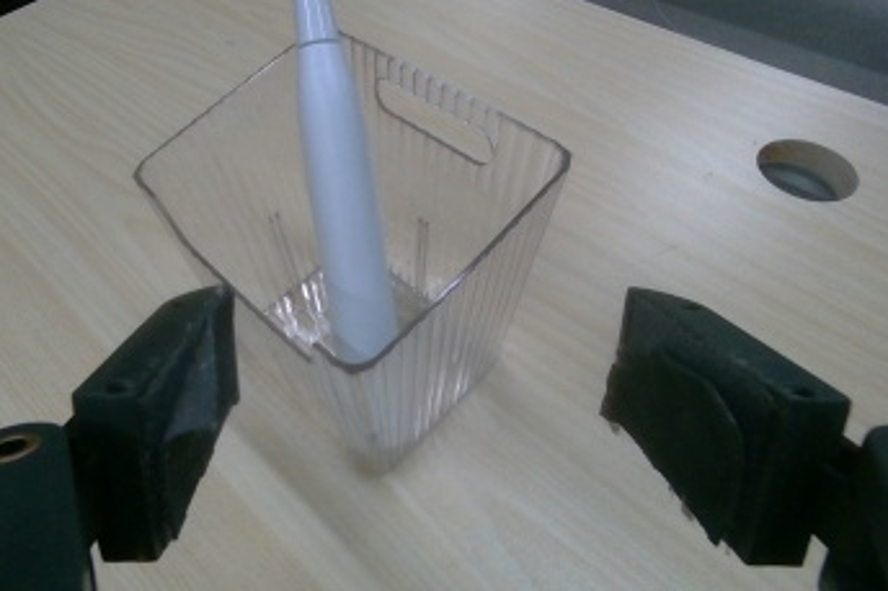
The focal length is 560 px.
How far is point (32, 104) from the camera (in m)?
0.39
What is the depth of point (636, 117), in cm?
34.7
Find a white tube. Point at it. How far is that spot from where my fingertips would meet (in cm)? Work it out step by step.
Where the fingertips would meet: at (417, 313), depth ≈ 11.2 cm
White tube: at (331, 114), depth ≈ 19.1 cm
Ahead = object depth − fingertip depth = 19.1 − 11.2 = 7.9 cm
Right of the fingertips ≈ -2.3 cm
Down from the fingertips ≈ -6.3 cm
Straight-line distance = √(ahead² + right² + down²) = √(7.9² + (-2.3)² + (-6.3)²) = 10.4 cm
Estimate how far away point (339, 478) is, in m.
0.23
